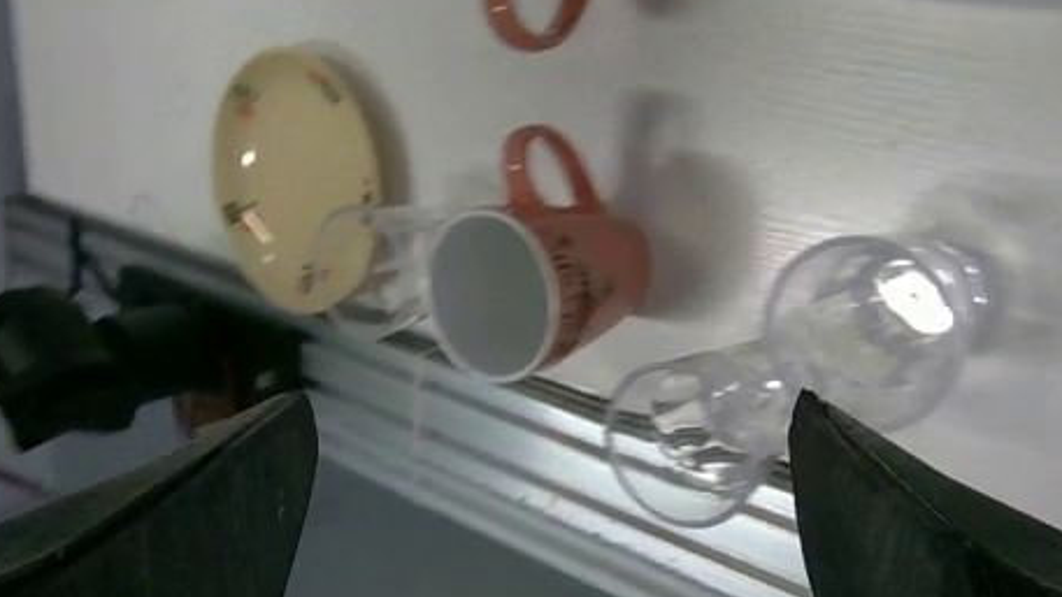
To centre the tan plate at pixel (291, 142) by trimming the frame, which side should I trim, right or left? Right
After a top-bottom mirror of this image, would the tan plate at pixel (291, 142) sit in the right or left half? Left
